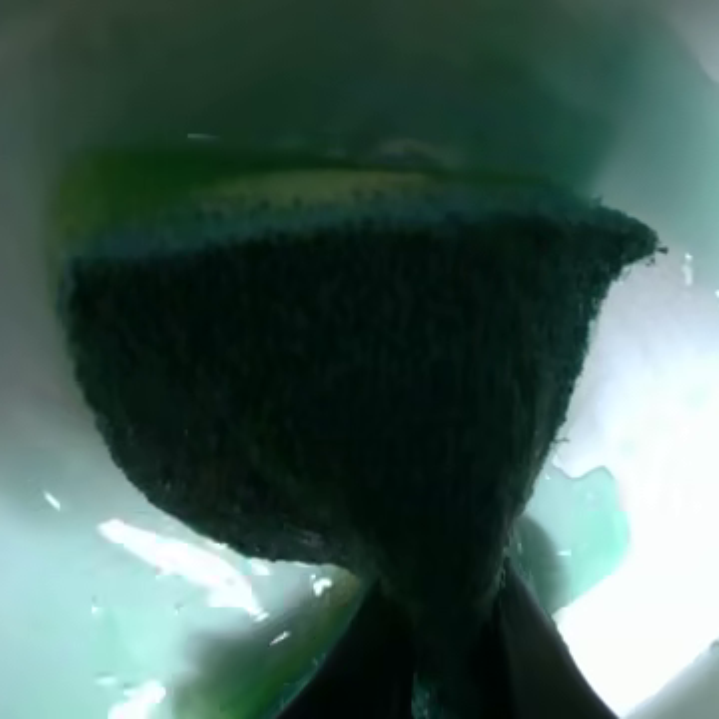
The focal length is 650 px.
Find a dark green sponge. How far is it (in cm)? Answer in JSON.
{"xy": [344, 380], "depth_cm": 7.9}
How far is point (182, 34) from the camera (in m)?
0.069
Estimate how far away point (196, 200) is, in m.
0.076
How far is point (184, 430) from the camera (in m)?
0.083
